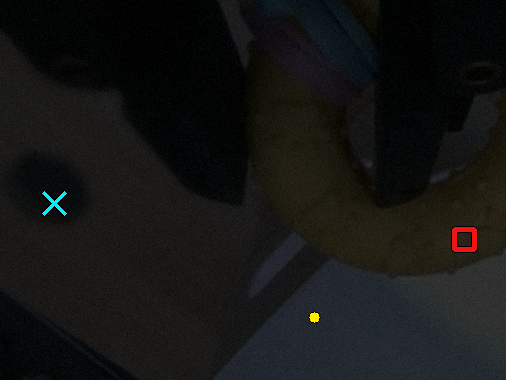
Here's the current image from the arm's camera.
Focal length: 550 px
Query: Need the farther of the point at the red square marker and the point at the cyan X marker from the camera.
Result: the point at the cyan X marker
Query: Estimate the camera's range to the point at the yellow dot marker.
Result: about 340 millimeters
